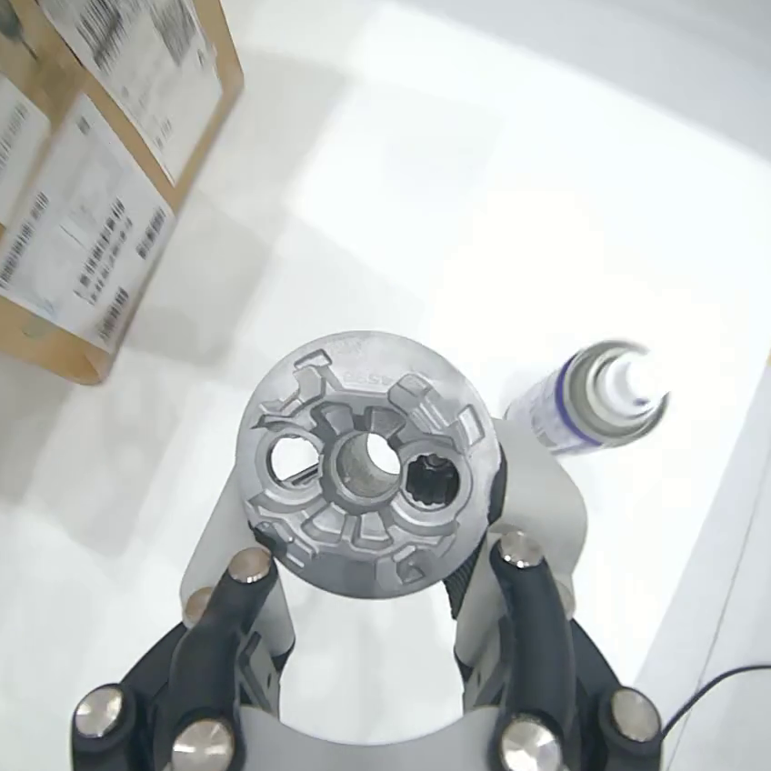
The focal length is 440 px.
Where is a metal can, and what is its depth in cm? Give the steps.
Pixel: (604, 399)
Edges: (562, 364), (621, 444)
Span in the image = sqrt((621 - 562)**2 + (444 - 364)**2) = 99 px
Actual span ~ 4.1 cm
Distance = focal length * actual span / span in the image = 440 * 4.1 / 99 = 18.2 cm
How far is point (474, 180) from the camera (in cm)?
28.7
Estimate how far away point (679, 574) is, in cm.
26.3
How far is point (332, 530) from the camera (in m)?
0.09
